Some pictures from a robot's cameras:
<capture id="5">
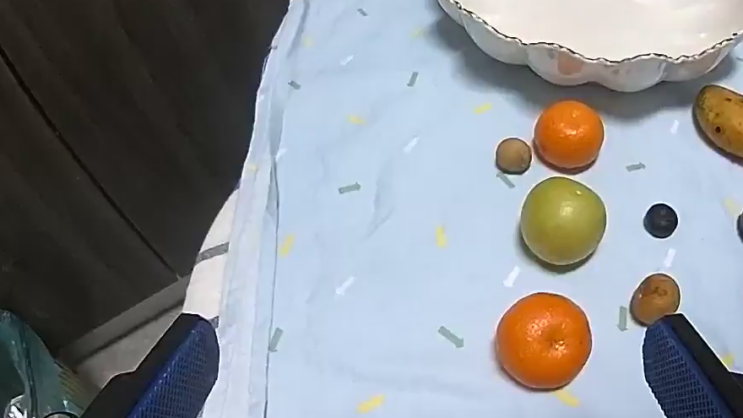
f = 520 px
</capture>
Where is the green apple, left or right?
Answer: Right.
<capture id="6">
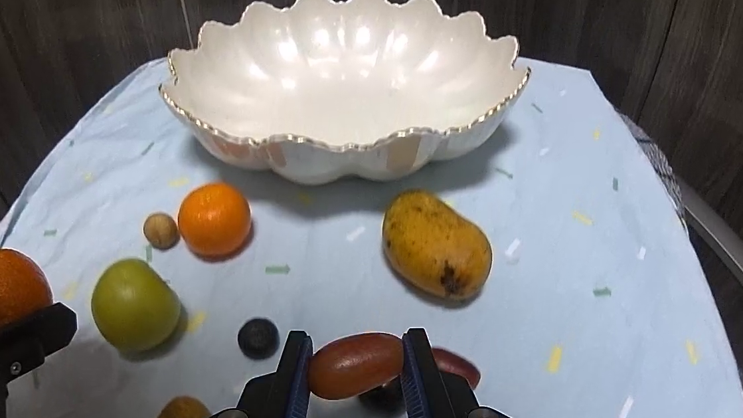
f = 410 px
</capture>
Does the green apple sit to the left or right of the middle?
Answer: Left.
